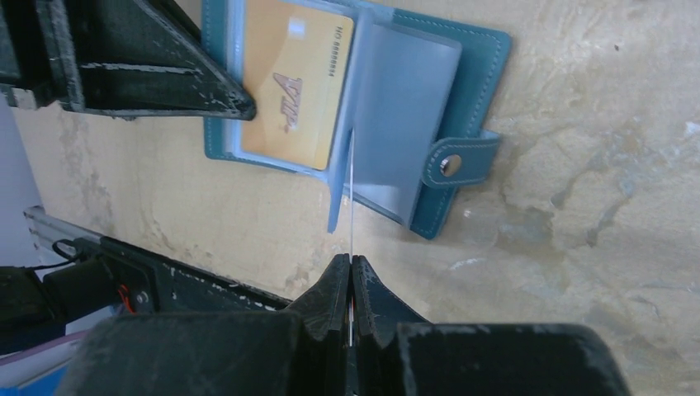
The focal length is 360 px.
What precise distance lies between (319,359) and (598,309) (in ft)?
0.55

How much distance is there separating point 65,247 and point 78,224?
0.04 m

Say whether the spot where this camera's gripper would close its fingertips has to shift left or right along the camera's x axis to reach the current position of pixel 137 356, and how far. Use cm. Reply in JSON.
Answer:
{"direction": "left", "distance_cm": 1.7}

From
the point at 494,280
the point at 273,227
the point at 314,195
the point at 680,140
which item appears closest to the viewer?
the point at 680,140

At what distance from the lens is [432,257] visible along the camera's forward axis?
0.20 metres

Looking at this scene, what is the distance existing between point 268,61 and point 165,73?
0.05 metres

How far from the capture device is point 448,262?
0.20 metres

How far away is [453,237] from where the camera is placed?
7.55 inches

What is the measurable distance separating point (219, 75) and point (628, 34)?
18.0 cm

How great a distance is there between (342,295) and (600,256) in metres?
0.13

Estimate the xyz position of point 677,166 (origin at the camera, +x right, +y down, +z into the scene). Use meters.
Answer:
(0.121, -0.014, 0.134)

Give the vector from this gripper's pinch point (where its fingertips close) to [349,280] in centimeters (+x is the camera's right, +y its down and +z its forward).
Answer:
(0.0, -0.3, -3.8)

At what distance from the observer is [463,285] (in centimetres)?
19.6

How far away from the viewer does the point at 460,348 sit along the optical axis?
32 millimetres

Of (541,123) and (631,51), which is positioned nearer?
(631,51)

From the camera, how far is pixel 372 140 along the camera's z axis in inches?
6.99

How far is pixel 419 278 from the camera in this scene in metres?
0.21

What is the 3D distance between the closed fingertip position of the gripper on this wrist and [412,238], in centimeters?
6.7

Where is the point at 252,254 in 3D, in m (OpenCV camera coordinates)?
(-0.086, 0.042, 0.295)

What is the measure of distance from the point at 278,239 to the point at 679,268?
0.23 meters

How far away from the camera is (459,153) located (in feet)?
0.49

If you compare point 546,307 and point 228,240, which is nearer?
point 546,307

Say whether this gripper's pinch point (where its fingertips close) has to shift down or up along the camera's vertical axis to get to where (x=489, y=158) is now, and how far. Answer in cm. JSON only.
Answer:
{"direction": "up", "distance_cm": 4.6}

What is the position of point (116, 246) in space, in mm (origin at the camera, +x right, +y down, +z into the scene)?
(-295, 53, 436)

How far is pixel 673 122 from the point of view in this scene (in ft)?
0.43

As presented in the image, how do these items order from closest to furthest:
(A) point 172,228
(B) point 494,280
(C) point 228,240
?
1. (B) point 494,280
2. (C) point 228,240
3. (A) point 172,228

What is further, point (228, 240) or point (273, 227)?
point (228, 240)
